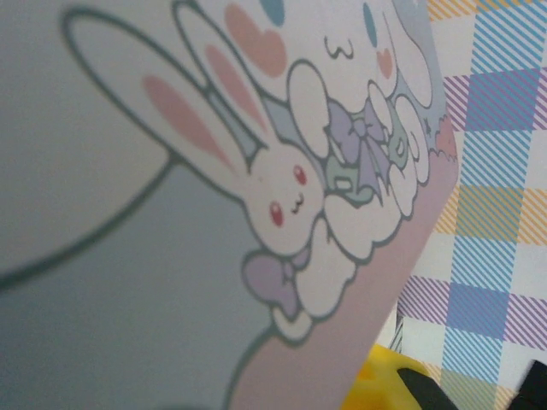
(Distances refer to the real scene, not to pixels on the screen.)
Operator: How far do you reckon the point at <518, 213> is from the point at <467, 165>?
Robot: That's roughly 107 mm.
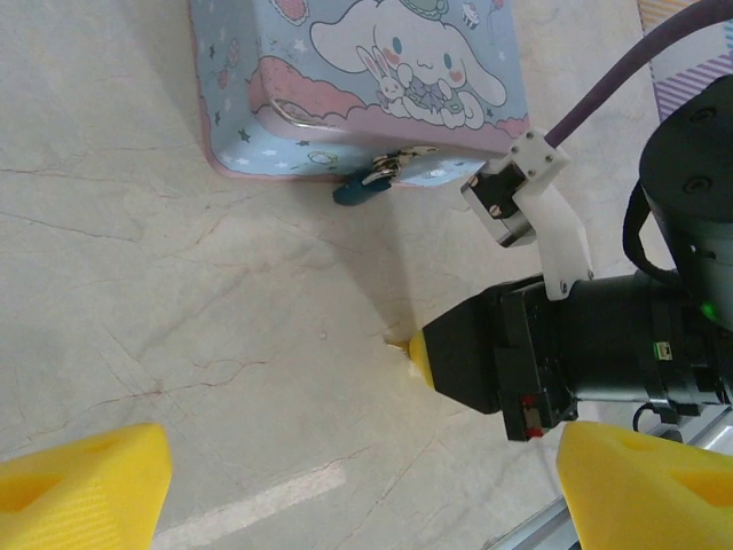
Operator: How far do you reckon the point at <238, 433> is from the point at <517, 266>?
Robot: That's roughly 255 mm.
